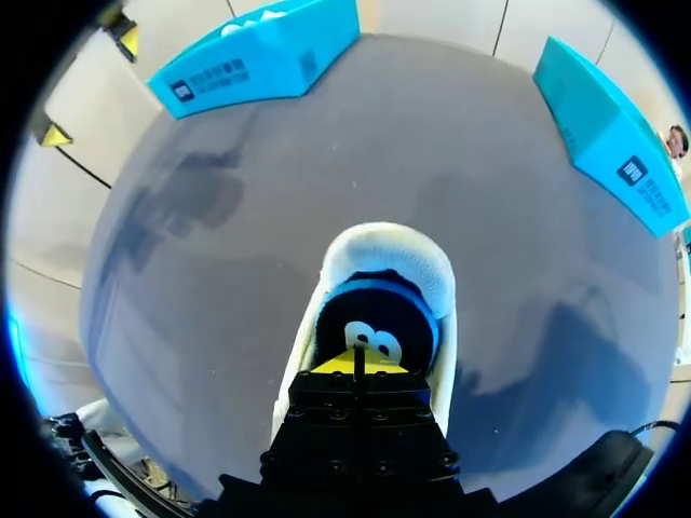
Give an estimate of the distance between the point at (349, 117) and the point at (180, 175). [mm] Roughly is fine.
Just about 264 millimeters.
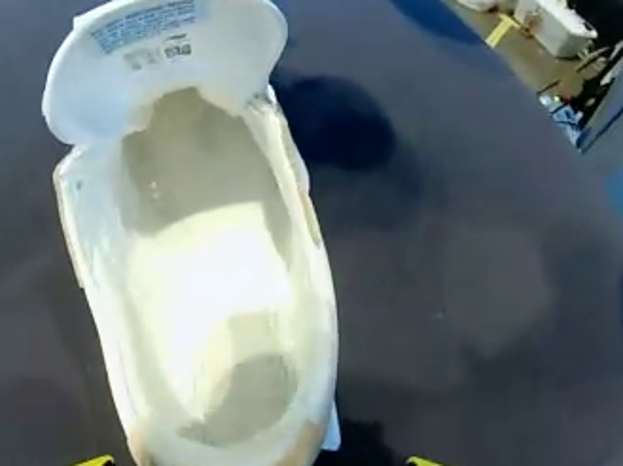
Give an estimate of the distance between the tongue at pixel (163, 38) and the dark table at pixel (476, 285). [mm] Roughly is fine.
Just about 217 millimeters.
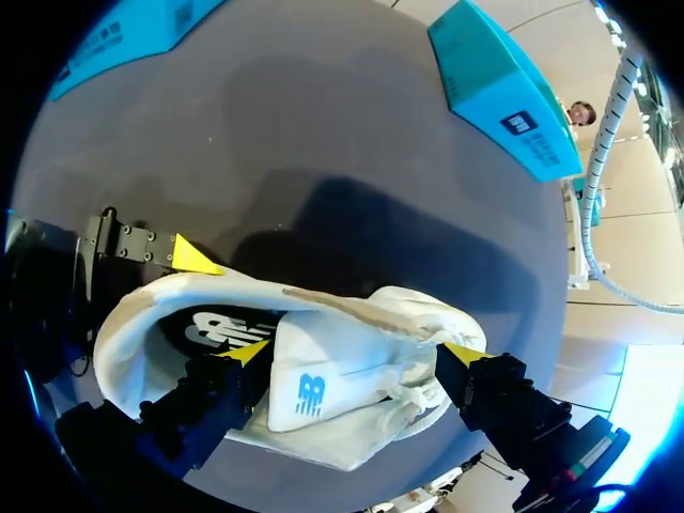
Give an estimate of the distance between the point at (271, 139) and the dark insole at pixel (208, 330). [mm] Roughly is fine.
Just about 160 millimeters.
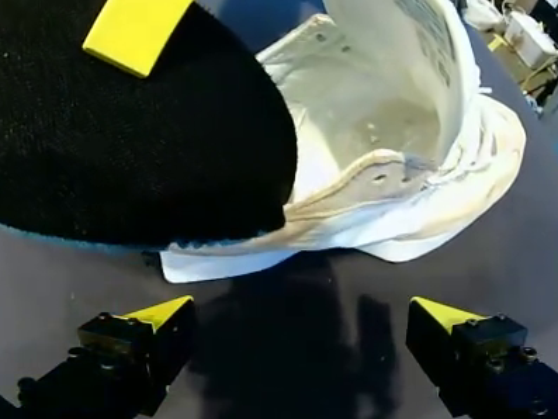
Give an estimate of the distance between the point at (390, 409) and the point at (169, 290). [mm] Roughly is fine.
Just about 170 millimeters.
